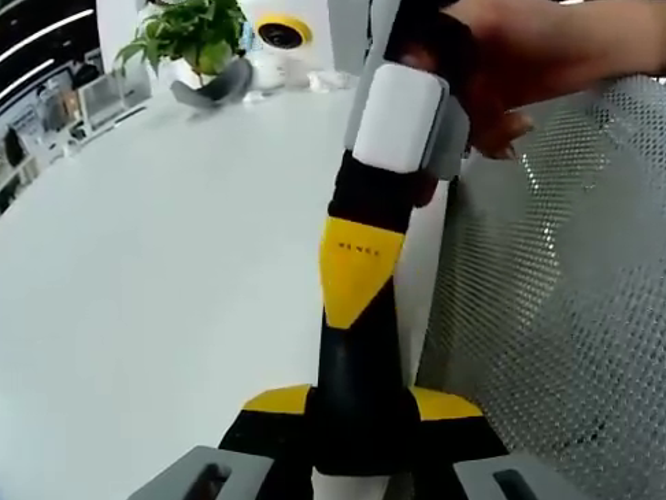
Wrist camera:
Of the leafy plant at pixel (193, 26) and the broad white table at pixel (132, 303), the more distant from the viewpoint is the leafy plant.
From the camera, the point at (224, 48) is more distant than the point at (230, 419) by 35.3 centimetres.
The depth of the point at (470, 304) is 16.1 centimetres.
